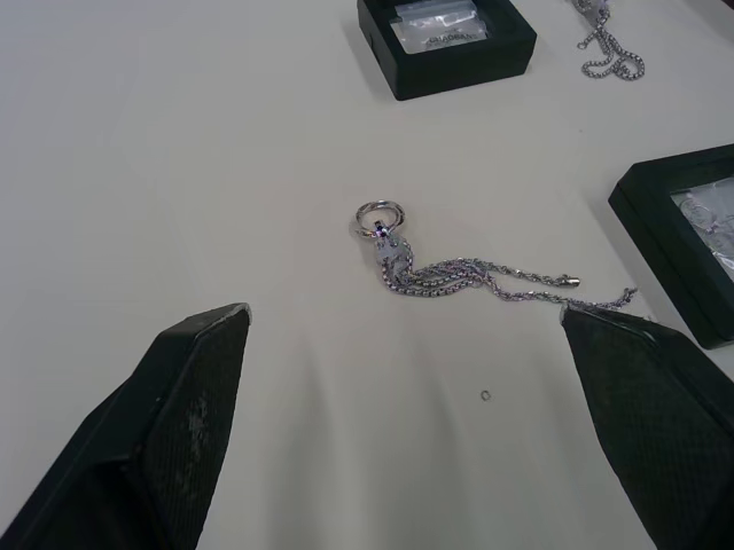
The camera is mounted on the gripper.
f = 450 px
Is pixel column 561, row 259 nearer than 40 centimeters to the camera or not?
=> yes
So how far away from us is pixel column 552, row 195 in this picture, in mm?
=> about 185 millimeters
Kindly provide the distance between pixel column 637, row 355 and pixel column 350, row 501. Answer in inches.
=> about 3.6 inches
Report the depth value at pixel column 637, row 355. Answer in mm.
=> about 74 millimeters
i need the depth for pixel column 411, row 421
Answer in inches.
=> about 5.6 inches
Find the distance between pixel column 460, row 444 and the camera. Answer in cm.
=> about 13.6 centimeters
